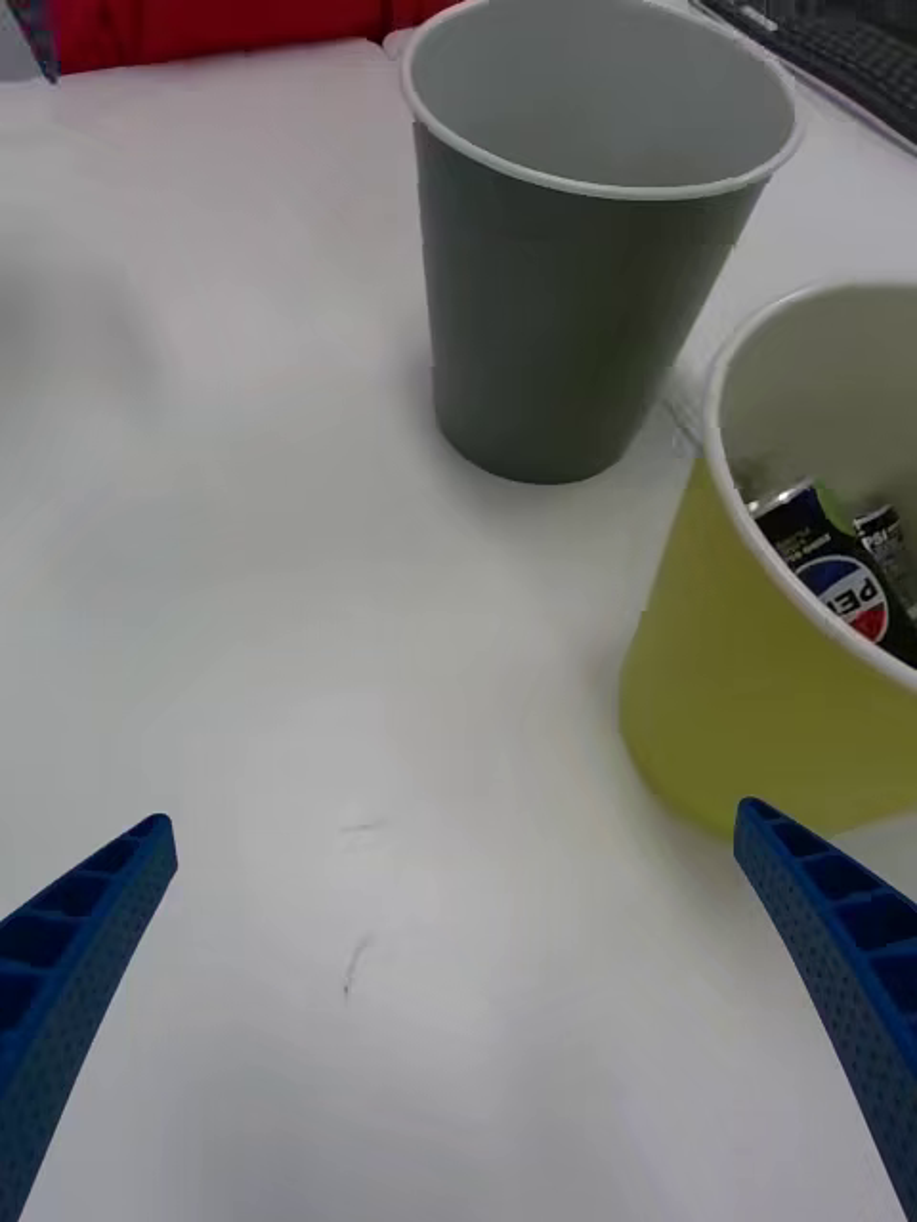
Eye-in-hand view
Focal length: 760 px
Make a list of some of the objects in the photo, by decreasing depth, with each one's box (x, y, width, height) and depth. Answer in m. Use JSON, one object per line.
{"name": "black keyboard", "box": [699, 0, 218, 145], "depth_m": 0.818}
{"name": "red fabric", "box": [52, 0, 336, 73], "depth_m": 0.758}
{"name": "gray cup", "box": [403, 0, 397, 483], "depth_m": 0.487}
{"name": "black Pepsi can", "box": [747, 481, 170, 185], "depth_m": 0.336}
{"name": "yellow cup", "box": [621, 283, 296, 551], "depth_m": 0.285}

